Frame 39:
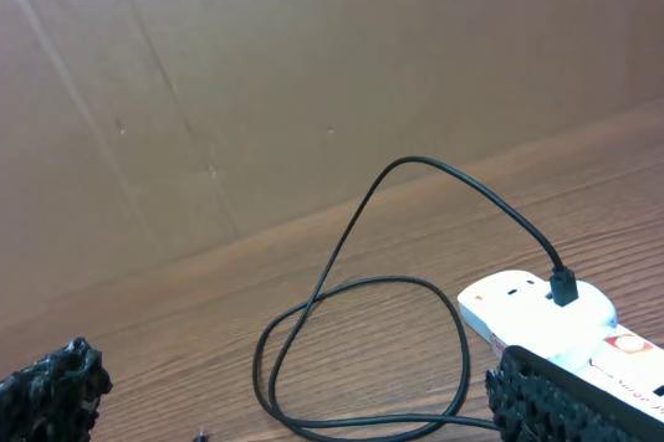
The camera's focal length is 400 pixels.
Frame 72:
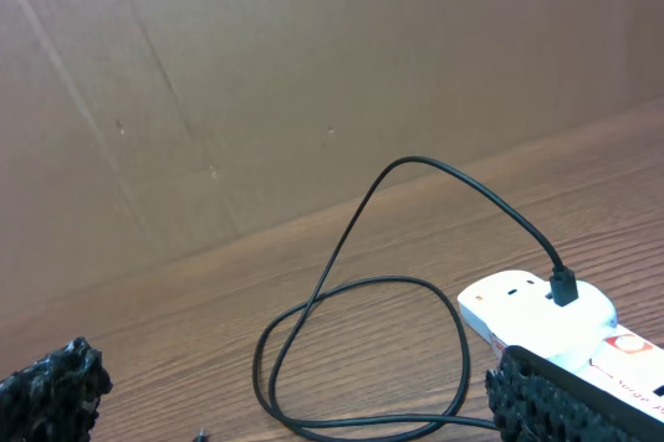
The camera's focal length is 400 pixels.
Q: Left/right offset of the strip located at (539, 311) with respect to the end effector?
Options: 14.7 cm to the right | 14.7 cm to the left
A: 14.7 cm to the right
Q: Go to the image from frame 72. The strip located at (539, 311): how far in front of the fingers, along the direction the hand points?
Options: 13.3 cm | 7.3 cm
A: 13.3 cm
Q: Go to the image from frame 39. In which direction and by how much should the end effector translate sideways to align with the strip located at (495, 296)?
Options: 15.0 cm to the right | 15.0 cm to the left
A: 15.0 cm to the right
